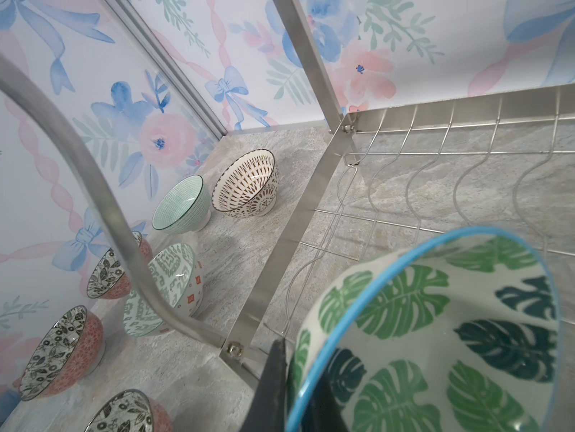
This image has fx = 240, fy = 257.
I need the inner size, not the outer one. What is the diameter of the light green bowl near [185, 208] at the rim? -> ~11 cm.
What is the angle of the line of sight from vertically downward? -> ~49 deg.
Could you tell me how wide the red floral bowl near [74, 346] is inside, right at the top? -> ~11 cm.
